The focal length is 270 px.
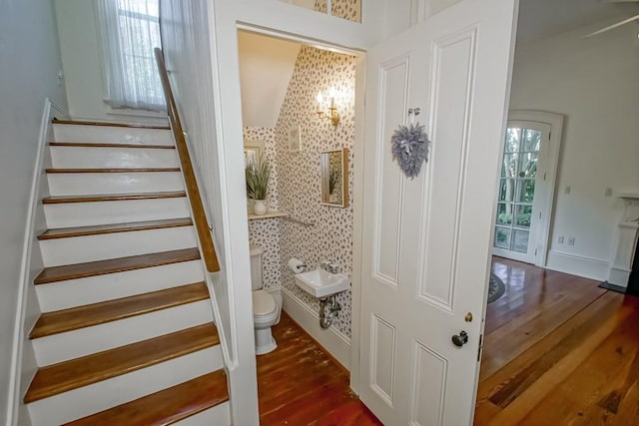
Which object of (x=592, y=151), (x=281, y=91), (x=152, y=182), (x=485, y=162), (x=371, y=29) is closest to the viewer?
(x=485, y=162)

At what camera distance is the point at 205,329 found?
1.63 meters

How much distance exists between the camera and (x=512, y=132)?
4.43 m

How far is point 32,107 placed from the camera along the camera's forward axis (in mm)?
1778

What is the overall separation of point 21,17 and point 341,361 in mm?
3296

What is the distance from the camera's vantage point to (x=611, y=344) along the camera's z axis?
2.27 meters

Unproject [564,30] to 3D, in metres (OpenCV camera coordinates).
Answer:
(3.21, -2.39, 3.56)

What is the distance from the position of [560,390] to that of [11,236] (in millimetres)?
3288

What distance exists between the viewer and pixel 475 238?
1039mm

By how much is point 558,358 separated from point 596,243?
95.1 inches

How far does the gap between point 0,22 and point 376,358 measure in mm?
2723

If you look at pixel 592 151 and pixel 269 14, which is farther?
pixel 592 151

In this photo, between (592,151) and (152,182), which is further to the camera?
(592,151)

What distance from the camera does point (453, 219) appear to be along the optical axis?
43.7 inches

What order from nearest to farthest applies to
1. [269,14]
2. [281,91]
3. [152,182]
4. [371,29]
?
[269,14] < [371,29] < [152,182] < [281,91]

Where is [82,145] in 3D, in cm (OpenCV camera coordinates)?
(-181, -52, 207)

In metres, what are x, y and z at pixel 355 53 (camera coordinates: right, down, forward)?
(0.20, -0.89, 1.51)

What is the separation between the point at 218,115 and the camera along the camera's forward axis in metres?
1.19

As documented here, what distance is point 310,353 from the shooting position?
7.80 ft

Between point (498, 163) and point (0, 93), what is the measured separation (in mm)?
2210

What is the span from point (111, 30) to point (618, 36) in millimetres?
5864

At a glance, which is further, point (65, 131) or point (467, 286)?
point (65, 131)

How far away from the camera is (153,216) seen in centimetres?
204
